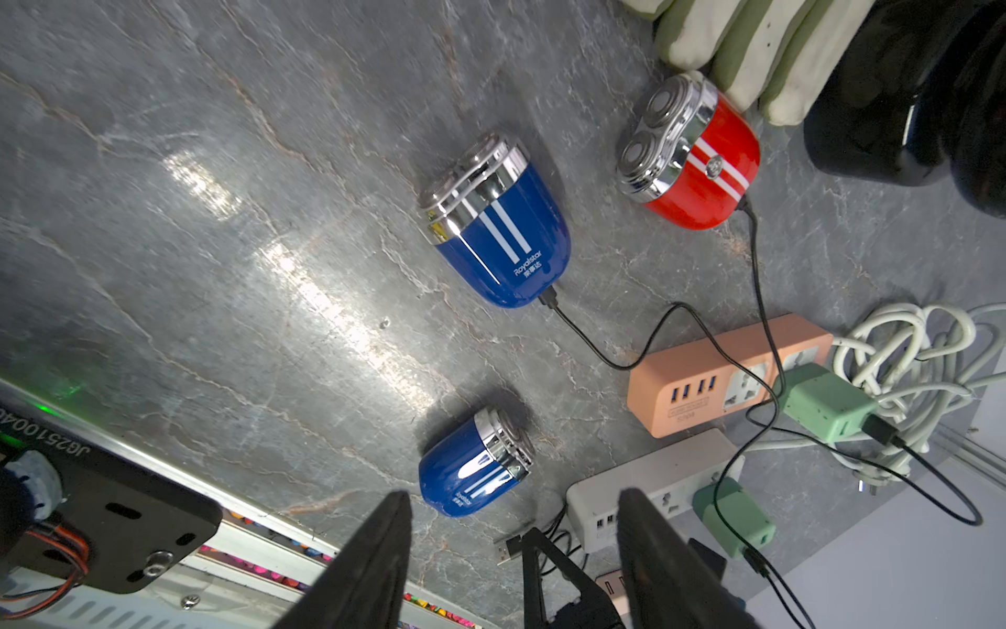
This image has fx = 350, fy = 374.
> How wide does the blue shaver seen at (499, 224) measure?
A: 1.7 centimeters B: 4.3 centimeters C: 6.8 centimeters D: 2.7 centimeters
C
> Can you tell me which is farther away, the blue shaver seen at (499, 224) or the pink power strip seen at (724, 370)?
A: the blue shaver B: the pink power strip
B
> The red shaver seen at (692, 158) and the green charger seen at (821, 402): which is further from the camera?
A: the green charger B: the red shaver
A
